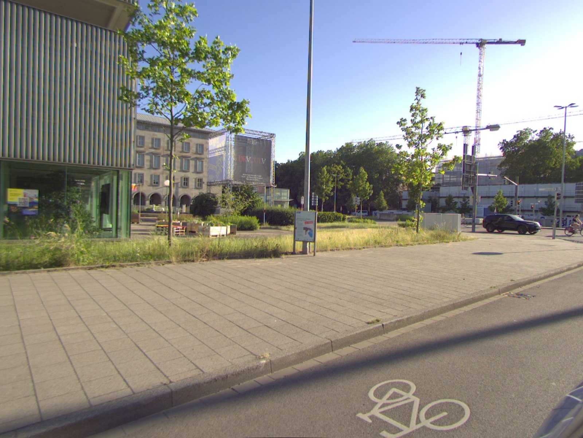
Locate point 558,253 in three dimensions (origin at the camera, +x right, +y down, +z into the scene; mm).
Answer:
(9854, 1226, 13483)

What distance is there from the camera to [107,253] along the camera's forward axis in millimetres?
8840

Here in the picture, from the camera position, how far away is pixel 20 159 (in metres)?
11.7

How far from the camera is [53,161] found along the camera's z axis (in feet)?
40.0

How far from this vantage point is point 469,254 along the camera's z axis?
12.0 meters

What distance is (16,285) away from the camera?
5572 millimetres

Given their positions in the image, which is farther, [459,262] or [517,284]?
[459,262]

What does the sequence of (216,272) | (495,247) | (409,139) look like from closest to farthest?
1. (216,272)
2. (495,247)
3. (409,139)

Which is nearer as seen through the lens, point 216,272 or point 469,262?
point 216,272

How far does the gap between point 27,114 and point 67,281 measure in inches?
342

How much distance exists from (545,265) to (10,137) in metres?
16.8

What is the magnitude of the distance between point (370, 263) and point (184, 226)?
13916 millimetres

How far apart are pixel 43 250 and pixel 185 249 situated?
2.95 m

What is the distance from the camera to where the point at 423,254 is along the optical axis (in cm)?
1167

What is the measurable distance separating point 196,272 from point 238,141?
1124 inches

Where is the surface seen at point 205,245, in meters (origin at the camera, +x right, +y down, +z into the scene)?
(-2.17, 0.65, 9.13)

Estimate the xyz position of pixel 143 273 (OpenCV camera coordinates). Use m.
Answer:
(-2.87, 1.01, 6.97)

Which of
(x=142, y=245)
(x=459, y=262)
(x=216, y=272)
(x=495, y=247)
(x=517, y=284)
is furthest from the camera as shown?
(x=495, y=247)

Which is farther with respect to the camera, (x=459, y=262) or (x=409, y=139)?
(x=409, y=139)

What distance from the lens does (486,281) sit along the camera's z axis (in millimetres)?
7755

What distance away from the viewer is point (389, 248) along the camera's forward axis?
41.4ft

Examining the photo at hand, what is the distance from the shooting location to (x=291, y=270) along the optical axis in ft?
25.9

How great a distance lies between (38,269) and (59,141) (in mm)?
7347
